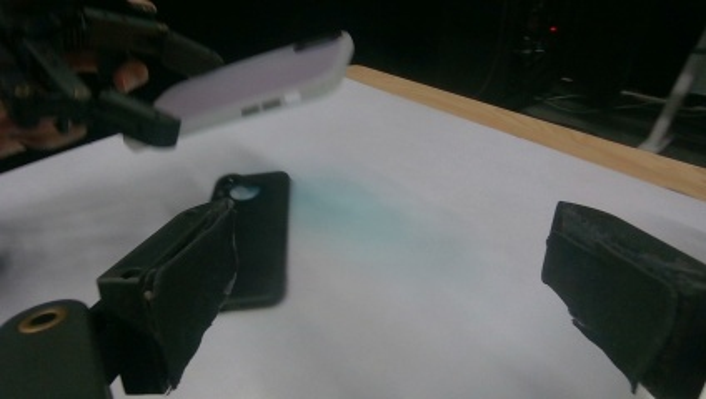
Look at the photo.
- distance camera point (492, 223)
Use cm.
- It's 31.1 centimetres away.
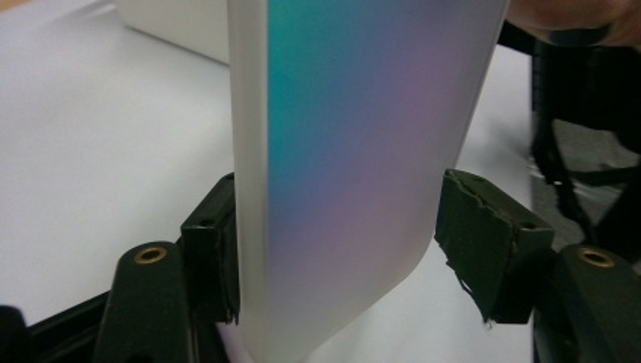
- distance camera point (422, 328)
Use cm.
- It's 17.9 centimetres away.
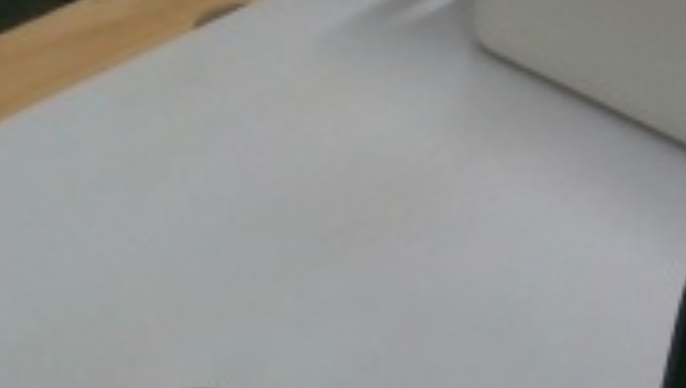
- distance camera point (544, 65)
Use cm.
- It's 36.1 centimetres away.
